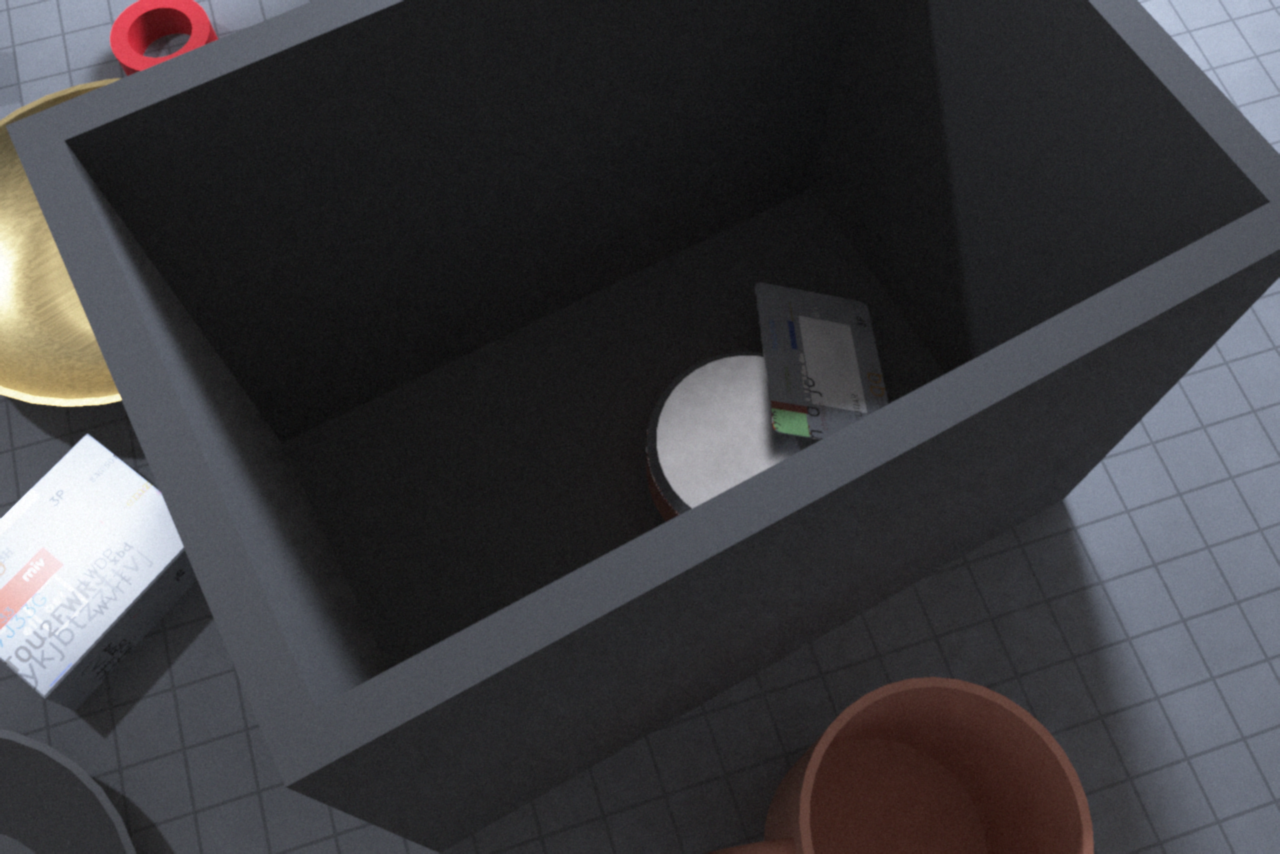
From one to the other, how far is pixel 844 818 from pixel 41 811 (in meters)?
0.308

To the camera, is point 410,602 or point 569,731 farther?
point 410,602

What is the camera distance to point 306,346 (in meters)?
0.470

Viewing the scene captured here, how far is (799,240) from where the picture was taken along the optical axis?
0.567m

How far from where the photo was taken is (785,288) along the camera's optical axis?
530mm

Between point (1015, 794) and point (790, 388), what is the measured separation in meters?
0.176

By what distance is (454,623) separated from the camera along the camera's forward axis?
0.493 meters

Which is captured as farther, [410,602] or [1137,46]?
[410,602]

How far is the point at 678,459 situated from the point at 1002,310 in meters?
0.141

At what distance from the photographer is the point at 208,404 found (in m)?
0.345

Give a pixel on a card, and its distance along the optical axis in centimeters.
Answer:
[818, 361], 50.6 centimeters

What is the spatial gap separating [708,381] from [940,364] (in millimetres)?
115

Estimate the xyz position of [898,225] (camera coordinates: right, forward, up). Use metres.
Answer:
(0.111, 0.514, 0.087)

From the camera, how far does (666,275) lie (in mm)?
559

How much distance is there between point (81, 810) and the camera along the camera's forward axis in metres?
0.449

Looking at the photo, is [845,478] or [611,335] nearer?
[845,478]

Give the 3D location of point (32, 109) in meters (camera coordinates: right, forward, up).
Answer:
(-0.283, 0.555, 0.148)

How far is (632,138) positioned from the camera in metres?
0.464
